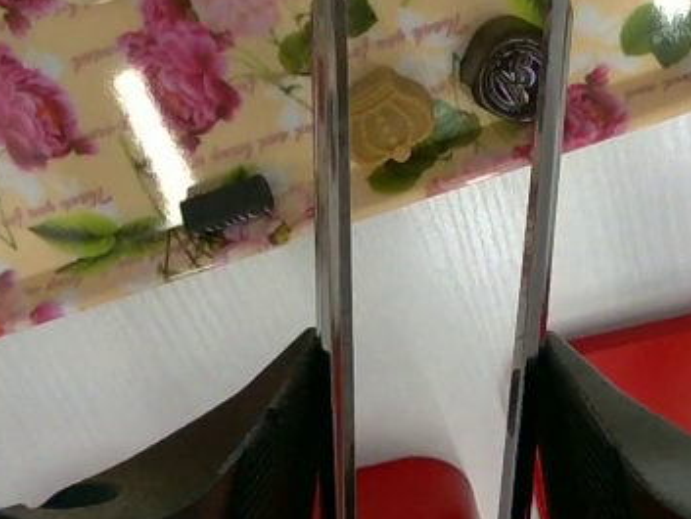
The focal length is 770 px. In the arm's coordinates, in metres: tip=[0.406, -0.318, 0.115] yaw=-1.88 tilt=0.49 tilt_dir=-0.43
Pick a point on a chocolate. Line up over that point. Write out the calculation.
Chocolate: pixel (504, 61)
Where the gripper would land: (410, 201)
Error right in the image ≈ 0.026 m
Error up in the image ≈ 0.045 m
Image right, in the arm's axes = (cos(yaw), sin(yaw)) = (cos(-1.88), sin(-1.88)) = (-0.304, -0.953)
Image up, in the arm's axes = (-sin(yaw), cos(yaw)) = (0.953, -0.304)
Move = error right * image right + error up * image up = 0.026 * (-0.304, -0.953) + 0.045 * (0.953, -0.304) = (0.035, -0.038) m
Goal = tip + move = (0.406, -0.318) + (0.035, -0.038) = (0.441, -0.356) m
Length of the move = sqrt(0.035^2 + (-0.038)^2) = 0.052 m
Lined up before moving (within 0.02 m)? 0.052 >= 0.02, so no
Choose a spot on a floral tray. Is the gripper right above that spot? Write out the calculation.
Floral tray: pixel (38, 134)
Where the gripper would land: (410, 201)
Error right in the image ≈ -0.106 m
Error up in the image ≈ 0.024 m
Image right, in the arm's axes = (cos(yaw), sin(yaw)) = (cos(-1.88), sin(-1.88)) = (-0.304, -0.953)
Image up, in the arm's axes = (-sin(yaw), cos(yaw)) = (0.953, -0.304)
Move = error right * image right + error up * image up = -0.106 * (-0.304, -0.953) + 0.024 * (0.953, -0.304) = (0.055, 0.094) m
Goal = tip + move = (0.406, -0.318) + (0.055, 0.094) = (0.461, -0.224) m
Length of the move = sqrt(0.055^2 + 0.094^2) = 0.109 m
Lined up (within 0.02 m)? 0.109 >= 0.02, so no
